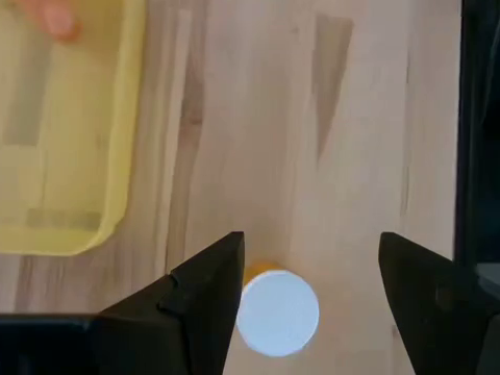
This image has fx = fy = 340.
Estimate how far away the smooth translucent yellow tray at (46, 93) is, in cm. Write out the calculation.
Real span ~ 14.5 cm
Opposite edges: (48, 38), (48, 254)
Apparent span = 254 - 38 = 216 px
Distance = focal length * real span / apparent span = 340 * 14.5 / 216 = 22.8 cm
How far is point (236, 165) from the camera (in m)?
0.250
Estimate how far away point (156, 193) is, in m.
0.234
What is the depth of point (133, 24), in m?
0.241
